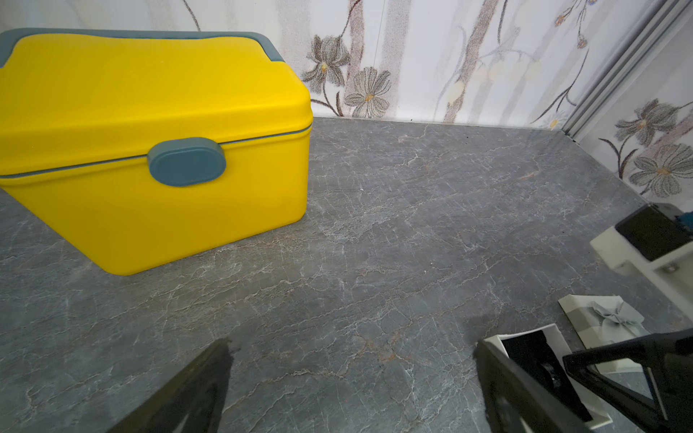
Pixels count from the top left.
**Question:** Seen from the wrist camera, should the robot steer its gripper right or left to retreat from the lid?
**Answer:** right

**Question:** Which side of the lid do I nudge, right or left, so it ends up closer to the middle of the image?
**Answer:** left

